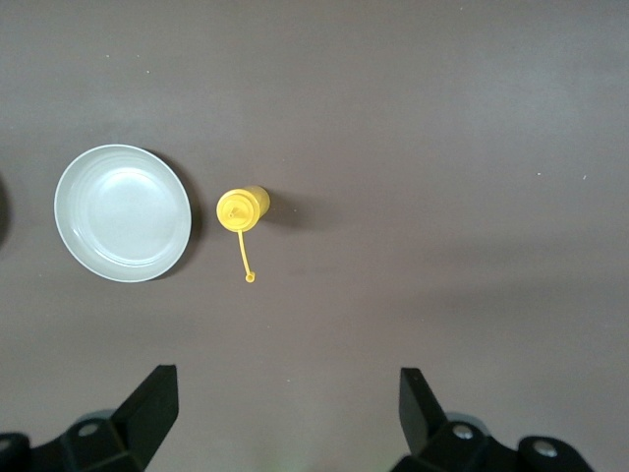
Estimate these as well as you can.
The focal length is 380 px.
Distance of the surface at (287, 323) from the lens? 58.9 cm
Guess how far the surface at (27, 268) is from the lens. 58.5 cm
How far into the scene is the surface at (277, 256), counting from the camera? 56.9 cm
